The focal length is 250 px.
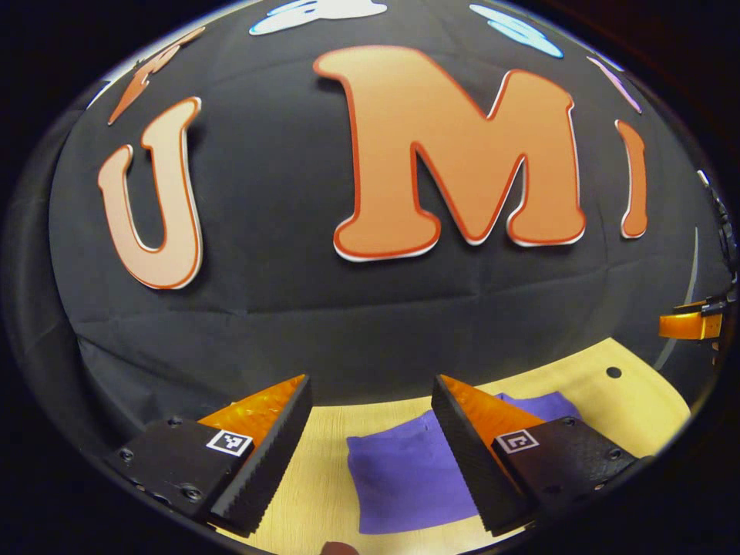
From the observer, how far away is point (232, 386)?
434 millimetres

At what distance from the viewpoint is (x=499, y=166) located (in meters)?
0.24

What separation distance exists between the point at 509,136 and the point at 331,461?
64.7 cm

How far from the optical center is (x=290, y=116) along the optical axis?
0.22 metres

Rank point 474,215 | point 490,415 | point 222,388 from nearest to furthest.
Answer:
point 490,415 → point 474,215 → point 222,388

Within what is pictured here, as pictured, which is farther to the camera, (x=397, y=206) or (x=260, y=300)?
(x=260, y=300)

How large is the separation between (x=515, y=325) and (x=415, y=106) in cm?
41.8

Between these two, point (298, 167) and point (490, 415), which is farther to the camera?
point (298, 167)

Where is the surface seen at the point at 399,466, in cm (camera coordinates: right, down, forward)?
(5.5, 38.1, 31.3)

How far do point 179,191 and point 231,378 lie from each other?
0.42 meters

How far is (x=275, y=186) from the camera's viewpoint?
10.43 inches

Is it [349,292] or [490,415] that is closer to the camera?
[490,415]

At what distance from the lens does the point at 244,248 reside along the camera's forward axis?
11.68 inches

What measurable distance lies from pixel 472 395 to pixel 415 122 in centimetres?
29.5

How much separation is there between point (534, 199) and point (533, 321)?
0.864 ft

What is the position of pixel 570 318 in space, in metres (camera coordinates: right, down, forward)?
(0.444, 0.098, 0.404)

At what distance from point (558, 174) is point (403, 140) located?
0.23 meters

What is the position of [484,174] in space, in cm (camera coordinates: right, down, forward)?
(13.8, -14.1, 25.1)

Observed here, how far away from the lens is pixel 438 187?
26.4 cm

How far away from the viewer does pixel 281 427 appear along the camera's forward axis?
0.266ft

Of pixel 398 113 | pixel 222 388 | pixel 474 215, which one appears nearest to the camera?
pixel 398 113

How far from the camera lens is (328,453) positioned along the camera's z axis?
13.86 inches

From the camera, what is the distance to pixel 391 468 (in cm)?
31.2
